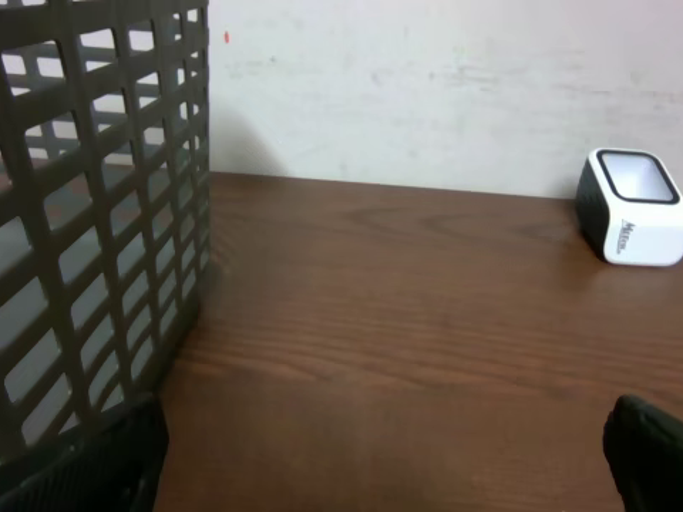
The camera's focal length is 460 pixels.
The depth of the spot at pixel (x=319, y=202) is 22.3 inches.
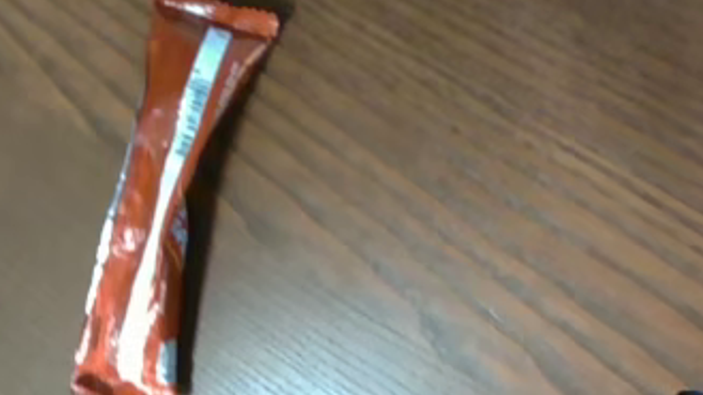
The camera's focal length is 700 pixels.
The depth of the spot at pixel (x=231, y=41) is 10.8 inches.
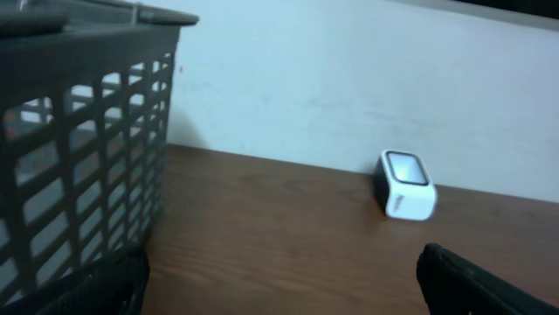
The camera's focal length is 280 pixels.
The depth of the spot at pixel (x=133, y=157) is 9.9 inches.
